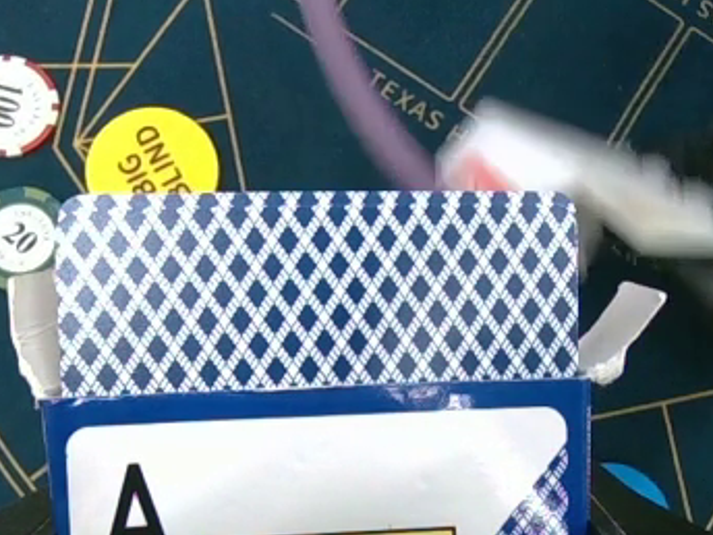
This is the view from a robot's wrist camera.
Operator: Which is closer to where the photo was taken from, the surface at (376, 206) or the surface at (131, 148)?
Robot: The surface at (376, 206), I think.
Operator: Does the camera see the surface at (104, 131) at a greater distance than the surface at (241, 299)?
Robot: Yep
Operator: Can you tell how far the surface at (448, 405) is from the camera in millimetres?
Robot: Roughly 96 millimetres from the viewpoint.
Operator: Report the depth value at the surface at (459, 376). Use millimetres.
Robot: 98 millimetres from the camera.
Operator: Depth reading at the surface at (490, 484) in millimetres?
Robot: The surface at (490, 484) sits about 96 millimetres away.
